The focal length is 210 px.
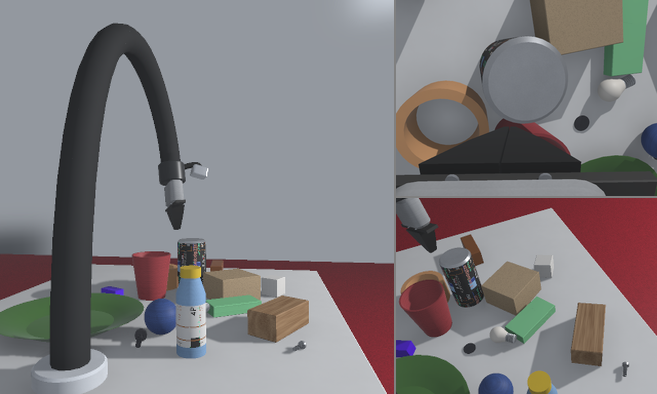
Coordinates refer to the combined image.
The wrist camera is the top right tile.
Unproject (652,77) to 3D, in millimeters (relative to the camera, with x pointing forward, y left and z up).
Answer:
(323, -196, 32)

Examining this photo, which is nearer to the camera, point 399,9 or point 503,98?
point 503,98

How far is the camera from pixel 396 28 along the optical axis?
23.0 centimetres

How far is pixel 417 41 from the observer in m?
0.24

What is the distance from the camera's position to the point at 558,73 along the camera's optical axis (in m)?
0.16

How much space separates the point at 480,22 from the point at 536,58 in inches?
5.17

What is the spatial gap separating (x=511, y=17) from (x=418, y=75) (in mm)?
130

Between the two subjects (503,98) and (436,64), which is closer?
(503,98)

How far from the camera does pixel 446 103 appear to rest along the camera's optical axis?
262mm

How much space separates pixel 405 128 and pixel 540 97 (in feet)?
0.50

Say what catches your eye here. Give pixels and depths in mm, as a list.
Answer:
- can [523,78]: 150 mm
- bulb [614,87]: 277 mm
- coin [581,123]: 312 mm
- box [577,15]: 218 mm

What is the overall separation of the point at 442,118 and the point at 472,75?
69 millimetres

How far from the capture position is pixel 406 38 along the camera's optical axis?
0.23 meters

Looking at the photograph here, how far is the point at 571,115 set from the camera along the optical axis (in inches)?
12.10

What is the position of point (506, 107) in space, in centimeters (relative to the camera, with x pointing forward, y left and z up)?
(15.3, 1.5, -0.7)

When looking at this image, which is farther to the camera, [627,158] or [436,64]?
[627,158]

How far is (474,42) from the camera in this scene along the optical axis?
25.2 centimetres

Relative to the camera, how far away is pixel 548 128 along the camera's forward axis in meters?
0.30
